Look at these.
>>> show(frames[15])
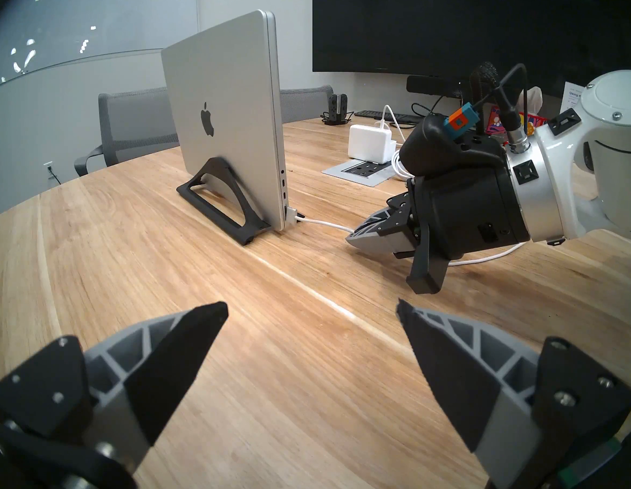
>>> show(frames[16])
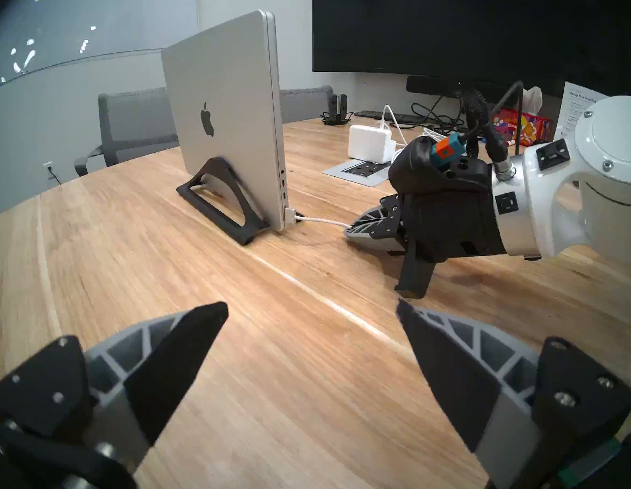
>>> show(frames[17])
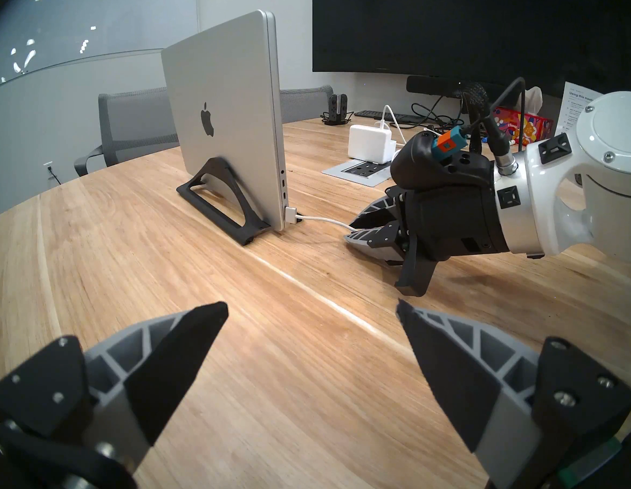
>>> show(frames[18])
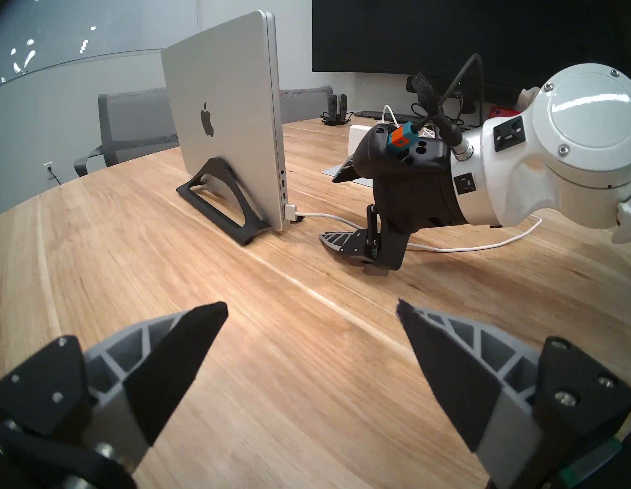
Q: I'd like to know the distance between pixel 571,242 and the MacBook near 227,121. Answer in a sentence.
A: That's roughly 500 millimetres.
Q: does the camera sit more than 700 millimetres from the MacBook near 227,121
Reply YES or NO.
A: NO
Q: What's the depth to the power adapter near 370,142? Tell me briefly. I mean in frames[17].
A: Close to 560 millimetres.
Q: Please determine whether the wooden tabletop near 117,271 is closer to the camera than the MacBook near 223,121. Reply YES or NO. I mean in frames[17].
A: YES
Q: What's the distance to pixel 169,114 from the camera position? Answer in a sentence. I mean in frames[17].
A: Its depth is about 1255 millimetres.
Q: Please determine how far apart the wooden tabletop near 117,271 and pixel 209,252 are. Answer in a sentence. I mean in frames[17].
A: I'd say 102 millimetres.
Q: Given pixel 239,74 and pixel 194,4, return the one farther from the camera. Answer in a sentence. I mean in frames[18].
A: I think pixel 194,4.
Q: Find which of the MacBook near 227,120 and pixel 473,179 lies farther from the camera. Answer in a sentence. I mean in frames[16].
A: The MacBook near 227,120 is deeper.
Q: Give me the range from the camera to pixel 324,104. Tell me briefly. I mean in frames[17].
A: Somewhere near 1269 millimetres.
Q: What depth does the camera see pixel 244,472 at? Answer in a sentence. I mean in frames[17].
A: The camera is 128 millimetres from pixel 244,472.
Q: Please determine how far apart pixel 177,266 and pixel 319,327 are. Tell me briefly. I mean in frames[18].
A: Estimated: 171 millimetres.
